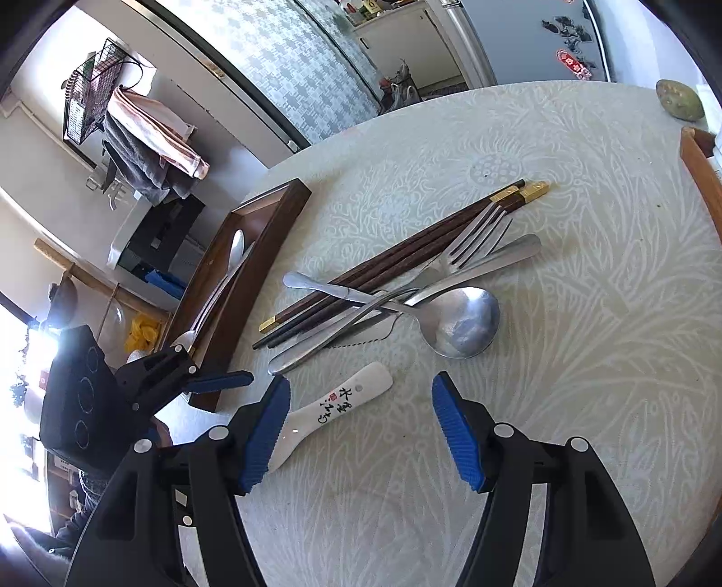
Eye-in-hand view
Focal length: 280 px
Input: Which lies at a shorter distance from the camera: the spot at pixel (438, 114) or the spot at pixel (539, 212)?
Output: the spot at pixel (539, 212)
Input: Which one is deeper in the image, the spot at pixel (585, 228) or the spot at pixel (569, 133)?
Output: the spot at pixel (569, 133)
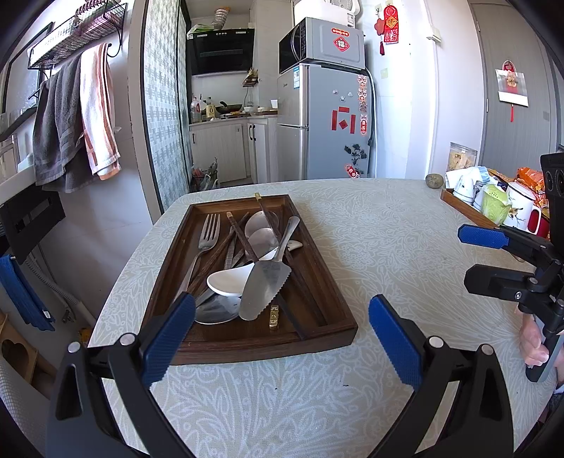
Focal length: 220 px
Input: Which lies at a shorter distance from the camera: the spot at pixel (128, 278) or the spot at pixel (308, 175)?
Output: the spot at pixel (128, 278)
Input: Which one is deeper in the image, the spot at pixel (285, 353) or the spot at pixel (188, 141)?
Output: the spot at pixel (188, 141)
